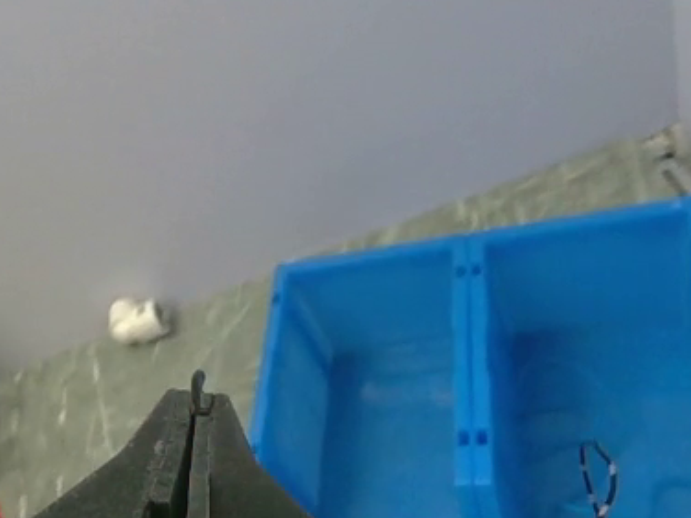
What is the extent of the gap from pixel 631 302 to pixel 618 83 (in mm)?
219

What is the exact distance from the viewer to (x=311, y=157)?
0.734m

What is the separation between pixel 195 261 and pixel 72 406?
192mm

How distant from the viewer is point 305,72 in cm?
67.8

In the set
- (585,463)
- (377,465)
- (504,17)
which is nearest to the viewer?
(585,463)

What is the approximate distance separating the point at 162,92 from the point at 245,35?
84 mm

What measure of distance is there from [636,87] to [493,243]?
0.253 meters

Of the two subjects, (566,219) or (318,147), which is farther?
(318,147)

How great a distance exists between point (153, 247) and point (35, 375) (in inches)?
8.01

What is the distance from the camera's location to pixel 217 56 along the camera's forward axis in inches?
25.67

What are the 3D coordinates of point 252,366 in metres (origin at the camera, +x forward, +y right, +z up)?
(0.731, -0.087, -0.100)

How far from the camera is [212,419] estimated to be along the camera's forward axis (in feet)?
0.393

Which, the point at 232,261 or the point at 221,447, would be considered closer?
the point at 221,447

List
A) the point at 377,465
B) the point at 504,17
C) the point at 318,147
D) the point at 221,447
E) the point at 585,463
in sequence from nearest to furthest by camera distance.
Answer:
the point at 221,447 → the point at 585,463 → the point at 377,465 → the point at 504,17 → the point at 318,147

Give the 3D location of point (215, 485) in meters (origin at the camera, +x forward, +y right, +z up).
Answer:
(0.092, -0.015, -0.027)

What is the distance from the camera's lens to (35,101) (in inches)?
25.39

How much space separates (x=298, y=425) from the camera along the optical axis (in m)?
0.605

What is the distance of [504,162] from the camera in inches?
30.71

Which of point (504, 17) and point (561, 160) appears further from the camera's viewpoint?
point (561, 160)

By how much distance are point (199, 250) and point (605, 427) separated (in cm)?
39.9

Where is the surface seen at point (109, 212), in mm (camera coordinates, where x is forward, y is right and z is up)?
(731, -223, 44)

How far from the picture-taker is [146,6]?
614 mm

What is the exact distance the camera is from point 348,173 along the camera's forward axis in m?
0.755
